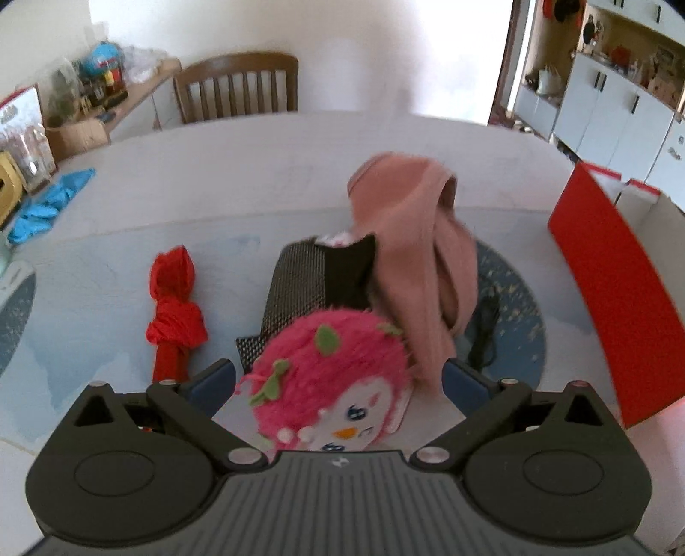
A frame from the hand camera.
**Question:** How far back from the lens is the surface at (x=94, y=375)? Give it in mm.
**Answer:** around 234mm

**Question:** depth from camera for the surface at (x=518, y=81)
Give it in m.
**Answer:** around 2.296m

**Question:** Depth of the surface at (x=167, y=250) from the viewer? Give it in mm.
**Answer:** around 334mm

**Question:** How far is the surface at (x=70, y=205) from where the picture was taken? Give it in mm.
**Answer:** around 406mm

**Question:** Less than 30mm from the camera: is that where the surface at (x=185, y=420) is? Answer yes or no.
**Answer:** no

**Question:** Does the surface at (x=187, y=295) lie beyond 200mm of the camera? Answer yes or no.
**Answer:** yes

